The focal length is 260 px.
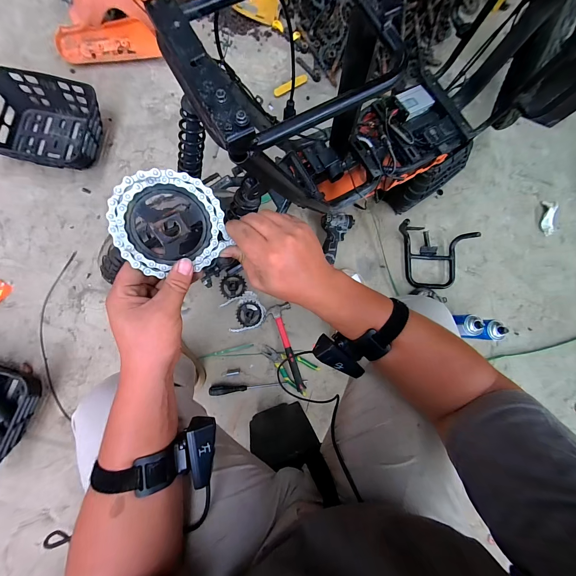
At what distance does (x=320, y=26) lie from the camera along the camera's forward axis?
2.998ft

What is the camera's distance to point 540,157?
874 mm

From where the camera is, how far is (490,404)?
0.271 m

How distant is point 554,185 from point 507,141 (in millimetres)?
210

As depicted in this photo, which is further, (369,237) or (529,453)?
(369,237)

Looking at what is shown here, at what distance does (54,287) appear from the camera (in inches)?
30.92

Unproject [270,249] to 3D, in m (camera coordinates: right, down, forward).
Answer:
(-0.017, -0.038, 0.261)

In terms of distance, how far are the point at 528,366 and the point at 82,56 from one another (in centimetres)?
179.2

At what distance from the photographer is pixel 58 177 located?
811mm

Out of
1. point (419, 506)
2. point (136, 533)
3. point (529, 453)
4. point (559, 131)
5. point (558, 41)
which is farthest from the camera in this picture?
point (559, 131)

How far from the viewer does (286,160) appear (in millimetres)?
642

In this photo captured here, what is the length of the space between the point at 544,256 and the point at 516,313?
20.4 centimetres

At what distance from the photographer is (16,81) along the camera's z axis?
773mm

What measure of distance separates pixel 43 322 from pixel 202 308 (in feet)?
1.464

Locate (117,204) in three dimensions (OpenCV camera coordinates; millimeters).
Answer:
(-158, -77, 245)

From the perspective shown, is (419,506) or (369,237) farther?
(369,237)

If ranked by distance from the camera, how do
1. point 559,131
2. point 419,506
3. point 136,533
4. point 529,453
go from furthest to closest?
point 559,131 > point 419,506 > point 136,533 > point 529,453

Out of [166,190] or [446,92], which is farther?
[446,92]

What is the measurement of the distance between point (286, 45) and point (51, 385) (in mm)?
1337

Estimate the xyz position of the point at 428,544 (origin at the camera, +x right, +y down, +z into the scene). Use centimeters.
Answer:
(12.7, 23.2, 23.9)

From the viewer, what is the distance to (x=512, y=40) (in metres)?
0.543

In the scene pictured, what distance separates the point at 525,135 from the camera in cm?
89.0

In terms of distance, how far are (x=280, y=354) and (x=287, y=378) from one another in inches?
3.03
